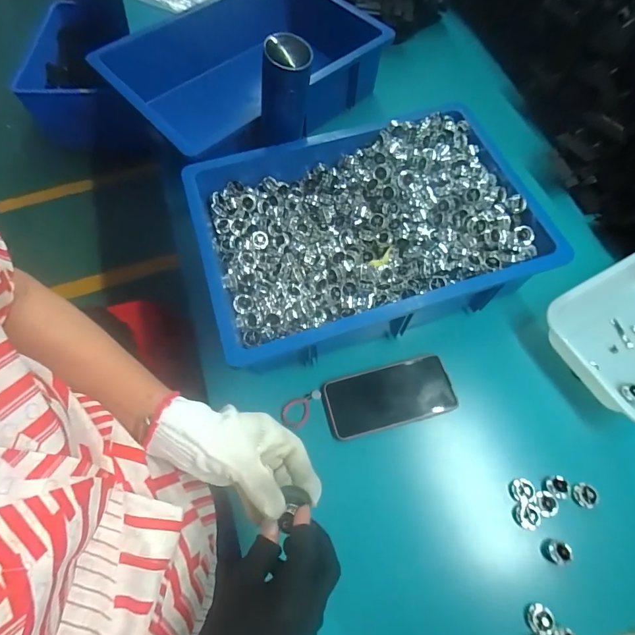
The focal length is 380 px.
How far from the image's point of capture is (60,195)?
6.363 feet

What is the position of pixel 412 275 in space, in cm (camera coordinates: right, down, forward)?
(13.2, -5.9, 53.1)

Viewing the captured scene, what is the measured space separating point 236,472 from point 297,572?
88mm

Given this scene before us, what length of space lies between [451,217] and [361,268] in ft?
0.520

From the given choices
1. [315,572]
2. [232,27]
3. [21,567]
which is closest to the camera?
[21,567]

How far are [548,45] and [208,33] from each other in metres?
0.843

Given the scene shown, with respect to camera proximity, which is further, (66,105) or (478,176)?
(66,105)

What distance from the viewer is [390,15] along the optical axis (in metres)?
0.901

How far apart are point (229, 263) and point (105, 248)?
179.1 cm

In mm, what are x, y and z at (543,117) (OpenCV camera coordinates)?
(465, -411, 779)

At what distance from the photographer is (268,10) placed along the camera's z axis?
88.1cm

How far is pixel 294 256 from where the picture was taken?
51.4 centimetres

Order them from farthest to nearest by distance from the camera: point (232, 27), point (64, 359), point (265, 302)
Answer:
point (232, 27), point (265, 302), point (64, 359)

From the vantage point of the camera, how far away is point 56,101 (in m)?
1.638

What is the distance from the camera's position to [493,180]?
575 mm

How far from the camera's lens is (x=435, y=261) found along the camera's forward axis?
0.525 m

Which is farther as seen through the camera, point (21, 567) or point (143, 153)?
point (143, 153)

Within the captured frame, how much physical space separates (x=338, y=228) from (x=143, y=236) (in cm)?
163.2

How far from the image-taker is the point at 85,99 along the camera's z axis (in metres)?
1.593

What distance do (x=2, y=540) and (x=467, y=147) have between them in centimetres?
68.3

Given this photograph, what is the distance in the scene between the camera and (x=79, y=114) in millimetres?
1644

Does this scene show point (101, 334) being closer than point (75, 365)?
No

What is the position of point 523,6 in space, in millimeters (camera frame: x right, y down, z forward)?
(516, -780, 948)
